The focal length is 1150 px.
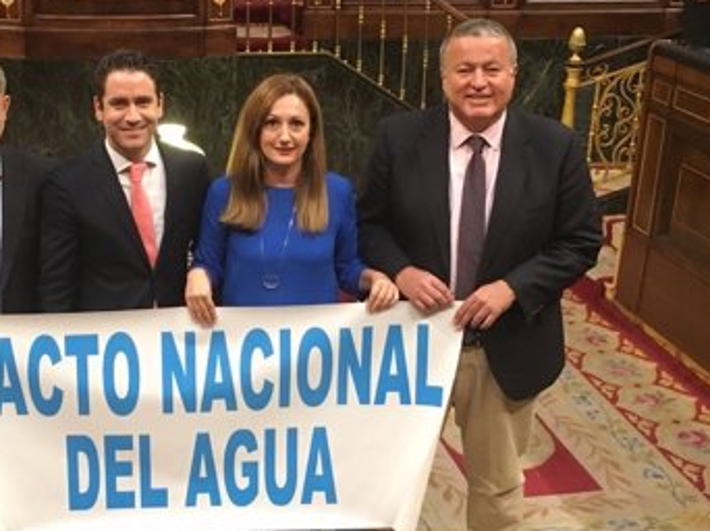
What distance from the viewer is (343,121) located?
23.1 ft

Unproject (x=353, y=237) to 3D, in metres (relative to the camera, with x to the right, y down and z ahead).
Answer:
(0.00, -0.07, 2.70)

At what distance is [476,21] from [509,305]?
64 cm

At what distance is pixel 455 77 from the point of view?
2549mm

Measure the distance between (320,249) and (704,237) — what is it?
7.85 ft

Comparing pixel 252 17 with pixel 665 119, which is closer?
pixel 665 119

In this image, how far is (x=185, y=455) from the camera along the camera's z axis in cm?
272

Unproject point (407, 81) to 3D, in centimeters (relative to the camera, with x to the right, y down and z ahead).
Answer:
(34, -120, 756)

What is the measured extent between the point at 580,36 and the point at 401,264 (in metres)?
3.46

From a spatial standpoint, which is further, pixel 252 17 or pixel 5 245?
pixel 252 17

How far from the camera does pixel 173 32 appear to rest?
22.1 ft

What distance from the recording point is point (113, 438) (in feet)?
8.79

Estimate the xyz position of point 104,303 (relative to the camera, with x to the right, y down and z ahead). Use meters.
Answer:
(-0.58, 0.09, 2.64)

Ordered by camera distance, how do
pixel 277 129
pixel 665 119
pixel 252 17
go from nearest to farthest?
pixel 277 129 < pixel 665 119 < pixel 252 17

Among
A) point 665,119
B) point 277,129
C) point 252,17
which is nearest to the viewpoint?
point 277,129

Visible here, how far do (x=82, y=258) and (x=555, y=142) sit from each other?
1.11m

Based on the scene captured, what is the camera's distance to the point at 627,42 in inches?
320

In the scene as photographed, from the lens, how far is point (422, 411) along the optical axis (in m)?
2.77

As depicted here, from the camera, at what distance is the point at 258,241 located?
2.62 meters

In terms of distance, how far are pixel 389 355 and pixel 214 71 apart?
4457mm

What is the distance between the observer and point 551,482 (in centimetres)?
378

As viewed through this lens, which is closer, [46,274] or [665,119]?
[46,274]

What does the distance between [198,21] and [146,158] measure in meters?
4.40
